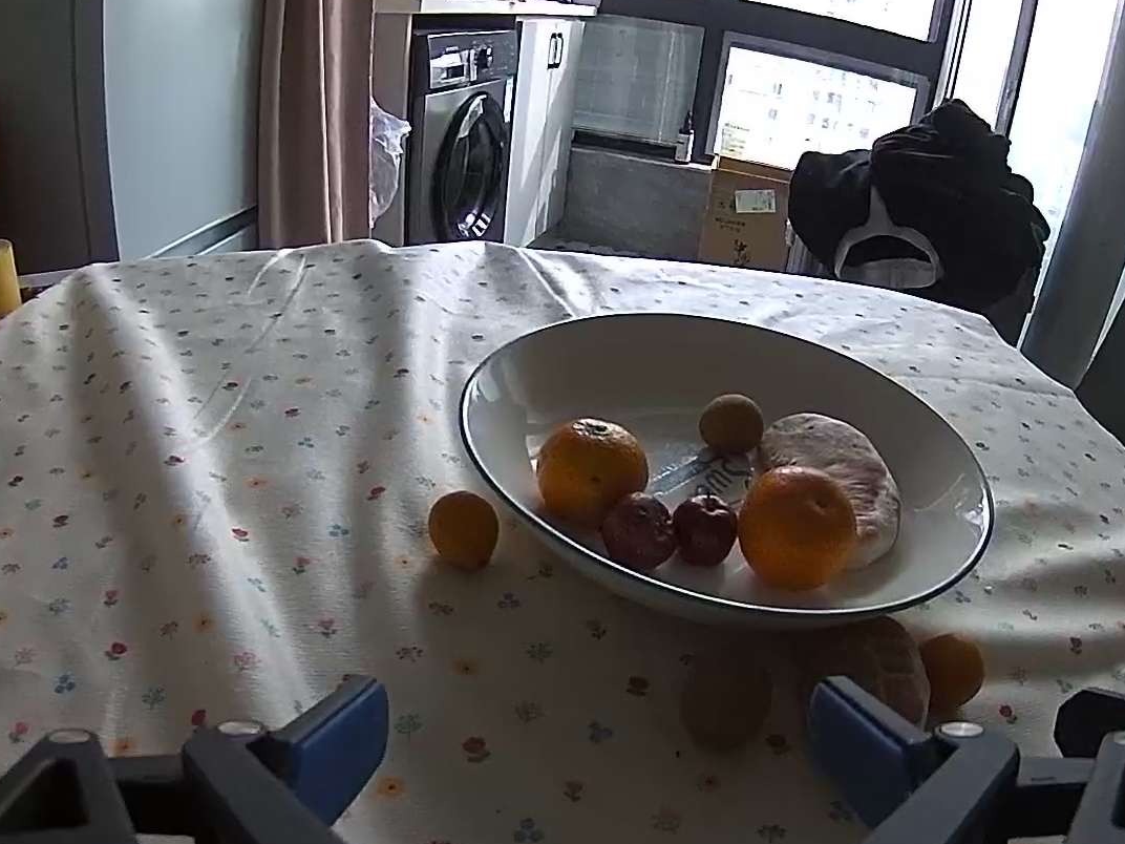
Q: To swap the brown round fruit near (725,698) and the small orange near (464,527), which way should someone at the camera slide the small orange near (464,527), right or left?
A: right
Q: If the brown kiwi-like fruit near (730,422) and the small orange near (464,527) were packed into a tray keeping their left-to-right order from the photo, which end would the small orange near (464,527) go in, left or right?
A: left
